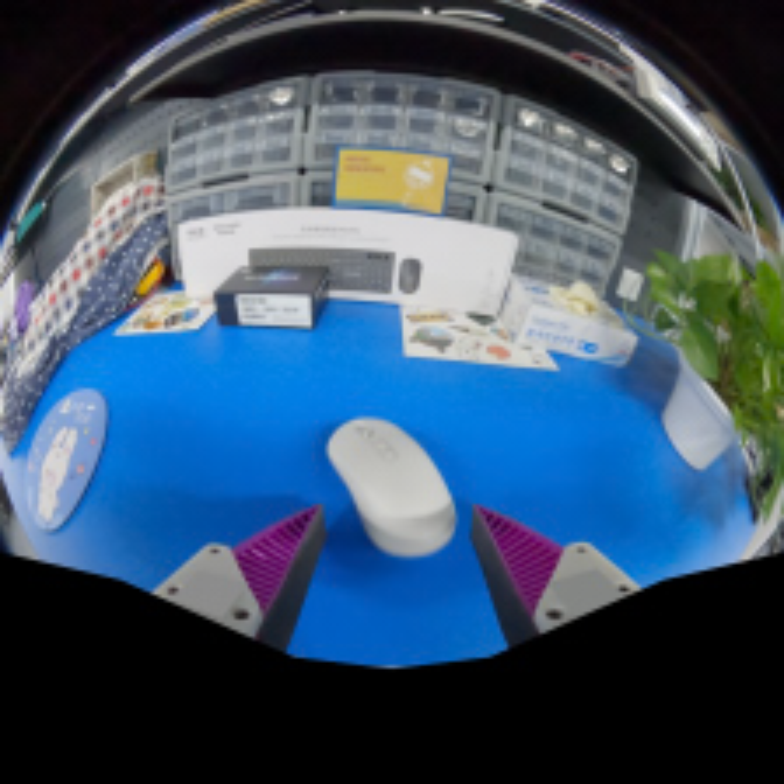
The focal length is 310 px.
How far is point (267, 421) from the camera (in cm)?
25.7
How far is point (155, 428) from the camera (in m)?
0.23
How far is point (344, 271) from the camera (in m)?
0.41
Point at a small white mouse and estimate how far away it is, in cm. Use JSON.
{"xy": [404, 505], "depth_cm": 18.0}
